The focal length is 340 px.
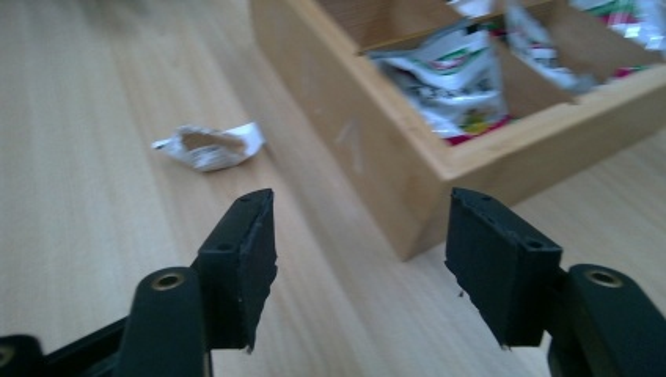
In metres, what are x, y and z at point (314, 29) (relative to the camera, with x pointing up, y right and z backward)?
(0.083, -0.009, -0.177)

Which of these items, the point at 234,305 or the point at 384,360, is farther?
the point at 384,360

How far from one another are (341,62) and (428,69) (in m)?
0.043

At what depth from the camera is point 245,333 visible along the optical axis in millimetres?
71

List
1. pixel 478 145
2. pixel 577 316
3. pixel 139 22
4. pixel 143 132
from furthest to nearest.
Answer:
pixel 139 22, pixel 143 132, pixel 478 145, pixel 577 316

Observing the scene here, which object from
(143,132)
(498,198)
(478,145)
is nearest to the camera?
(478,145)

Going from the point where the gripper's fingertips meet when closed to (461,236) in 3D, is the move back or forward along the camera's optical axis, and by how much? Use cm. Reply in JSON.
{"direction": "back", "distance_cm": 2.0}

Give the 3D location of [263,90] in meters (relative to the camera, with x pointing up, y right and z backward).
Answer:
(0.075, -0.053, -0.260)

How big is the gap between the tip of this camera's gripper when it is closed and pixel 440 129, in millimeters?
77

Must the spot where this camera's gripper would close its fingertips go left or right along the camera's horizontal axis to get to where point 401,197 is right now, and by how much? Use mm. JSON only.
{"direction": "right", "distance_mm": 23}

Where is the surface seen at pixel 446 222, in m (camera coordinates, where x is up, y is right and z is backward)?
(-0.016, 0.055, -0.164)

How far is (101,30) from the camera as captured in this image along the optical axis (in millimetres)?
297

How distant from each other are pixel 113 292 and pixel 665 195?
328 millimetres

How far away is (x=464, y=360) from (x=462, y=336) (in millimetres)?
10

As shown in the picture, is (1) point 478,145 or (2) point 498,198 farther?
(2) point 498,198

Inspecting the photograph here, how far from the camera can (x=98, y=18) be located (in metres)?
0.308

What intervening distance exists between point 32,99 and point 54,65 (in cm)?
4.0

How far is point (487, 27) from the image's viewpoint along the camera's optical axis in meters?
0.182

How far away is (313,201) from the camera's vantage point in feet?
0.668

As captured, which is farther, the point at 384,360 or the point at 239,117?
the point at 239,117

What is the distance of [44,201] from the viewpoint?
197mm

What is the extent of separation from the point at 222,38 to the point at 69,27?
13.5cm

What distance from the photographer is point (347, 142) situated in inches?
7.59

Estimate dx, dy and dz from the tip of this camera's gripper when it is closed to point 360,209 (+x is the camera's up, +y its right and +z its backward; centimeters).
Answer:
(-0.6, 0.8, -9.0)

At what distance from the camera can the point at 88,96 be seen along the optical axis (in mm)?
249

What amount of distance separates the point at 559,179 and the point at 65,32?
1.325 ft

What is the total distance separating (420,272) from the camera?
0.181m
